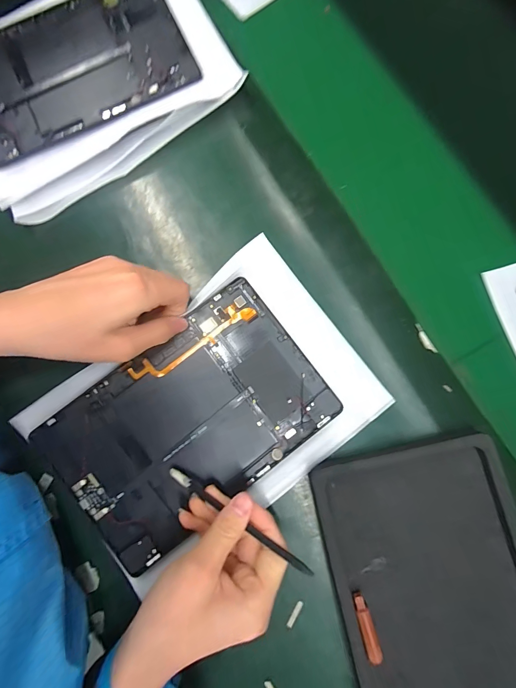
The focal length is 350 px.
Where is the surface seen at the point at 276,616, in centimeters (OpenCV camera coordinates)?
(1.6, 23.5, 30.0)

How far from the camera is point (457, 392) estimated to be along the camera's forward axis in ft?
1.050

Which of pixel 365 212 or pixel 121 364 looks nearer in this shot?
pixel 121 364

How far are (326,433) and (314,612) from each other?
0.148 m

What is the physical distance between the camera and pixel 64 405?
0.304m

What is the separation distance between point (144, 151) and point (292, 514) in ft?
1.278

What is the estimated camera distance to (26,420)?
30.1 centimetres

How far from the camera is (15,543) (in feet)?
0.794

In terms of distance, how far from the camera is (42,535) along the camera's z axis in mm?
272

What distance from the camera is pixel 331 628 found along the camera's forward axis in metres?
0.285

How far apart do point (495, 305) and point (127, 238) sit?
0.375 m

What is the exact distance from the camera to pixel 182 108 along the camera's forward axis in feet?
1.177

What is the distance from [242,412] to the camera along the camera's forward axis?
31.6cm

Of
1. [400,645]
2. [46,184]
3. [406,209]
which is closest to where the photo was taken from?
[400,645]

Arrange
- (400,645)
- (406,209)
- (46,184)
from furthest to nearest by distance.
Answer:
(406,209) > (46,184) > (400,645)

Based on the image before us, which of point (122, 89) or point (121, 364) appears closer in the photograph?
point (121, 364)

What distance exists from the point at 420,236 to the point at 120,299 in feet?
1.269

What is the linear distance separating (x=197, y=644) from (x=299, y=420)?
175 millimetres

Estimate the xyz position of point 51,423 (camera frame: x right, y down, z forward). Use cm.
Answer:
(-18.1, 6.9, 30.4)

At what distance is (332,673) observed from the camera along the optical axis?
0.281 m

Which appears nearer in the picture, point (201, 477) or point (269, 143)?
point (201, 477)

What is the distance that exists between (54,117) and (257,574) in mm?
466

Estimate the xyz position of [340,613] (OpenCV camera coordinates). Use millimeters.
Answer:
(68, 221, 285)
